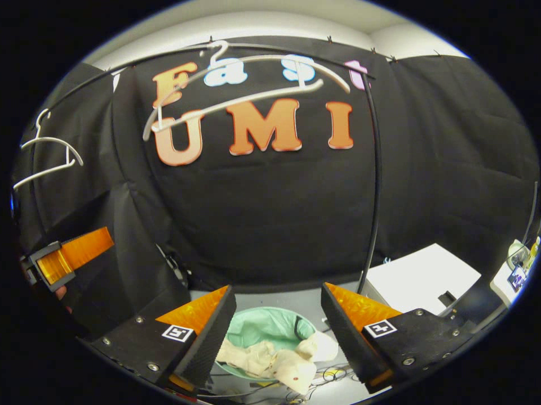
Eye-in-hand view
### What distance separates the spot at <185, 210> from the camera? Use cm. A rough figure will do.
about 91 cm

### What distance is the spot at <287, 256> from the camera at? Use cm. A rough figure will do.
about 99 cm

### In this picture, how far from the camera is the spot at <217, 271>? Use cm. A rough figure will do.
about 104 cm

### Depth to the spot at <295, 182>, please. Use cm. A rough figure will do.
about 89 cm

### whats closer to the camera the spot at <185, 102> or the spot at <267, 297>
the spot at <185, 102>

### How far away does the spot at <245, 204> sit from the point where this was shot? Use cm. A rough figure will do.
about 91 cm

